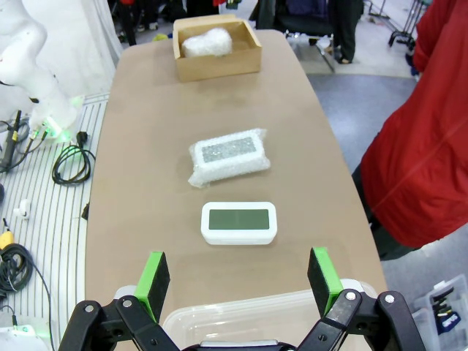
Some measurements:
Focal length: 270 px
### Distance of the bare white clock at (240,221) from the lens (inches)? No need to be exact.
The camera is 19 in from the bare white clock at (240,221).

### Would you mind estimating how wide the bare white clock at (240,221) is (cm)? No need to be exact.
Approximately 8 cm.

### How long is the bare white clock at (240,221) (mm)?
It comes to about 135 mm.

